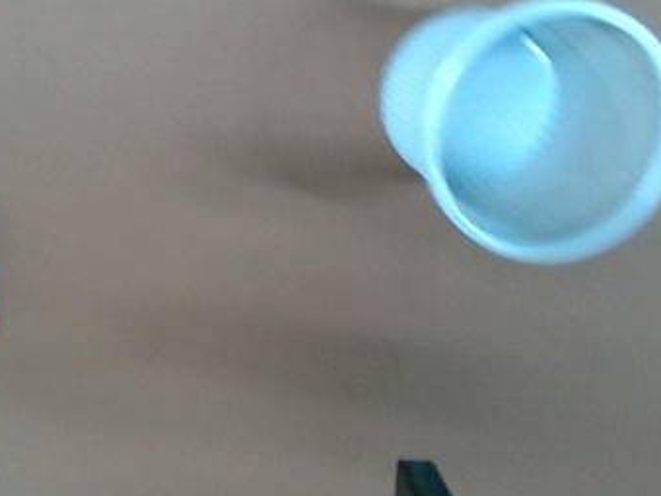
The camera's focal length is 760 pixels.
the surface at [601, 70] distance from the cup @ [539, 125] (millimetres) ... 54
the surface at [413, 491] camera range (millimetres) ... 139
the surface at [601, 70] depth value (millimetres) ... 309
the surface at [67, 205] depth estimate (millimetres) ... 346
